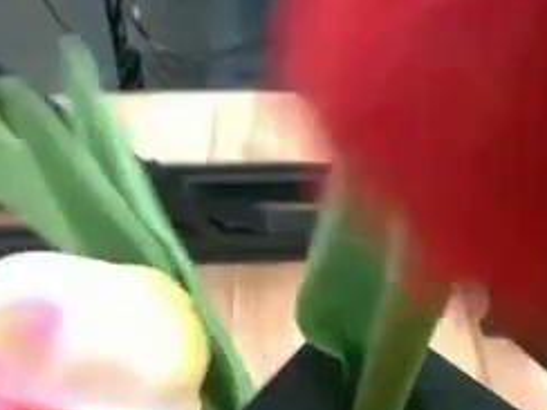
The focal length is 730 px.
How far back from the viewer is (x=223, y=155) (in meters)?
0.503

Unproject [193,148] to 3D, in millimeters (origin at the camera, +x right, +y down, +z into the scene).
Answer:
(-55, -38, 515)

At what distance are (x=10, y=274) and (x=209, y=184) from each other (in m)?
0.360

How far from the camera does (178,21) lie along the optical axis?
201.5 cm

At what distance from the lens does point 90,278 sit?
0.106 meters

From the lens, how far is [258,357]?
0.388 meters

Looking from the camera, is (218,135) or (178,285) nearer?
(178,285)

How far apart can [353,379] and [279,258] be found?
1.134 ft

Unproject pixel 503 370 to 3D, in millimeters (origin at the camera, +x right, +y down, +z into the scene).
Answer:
(121, 87, 373)

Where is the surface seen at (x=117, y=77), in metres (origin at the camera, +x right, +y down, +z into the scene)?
(-0.319, -0.261, 1.539)

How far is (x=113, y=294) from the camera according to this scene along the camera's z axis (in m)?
0.106

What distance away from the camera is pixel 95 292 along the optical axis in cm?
10.4

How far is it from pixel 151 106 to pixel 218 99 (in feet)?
0.165

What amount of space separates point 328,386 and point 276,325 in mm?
321

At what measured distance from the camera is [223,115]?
545 millimetres

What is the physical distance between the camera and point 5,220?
457 millimetres

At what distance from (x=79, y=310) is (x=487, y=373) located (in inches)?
12.38

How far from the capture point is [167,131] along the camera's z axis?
53.2 centimetres
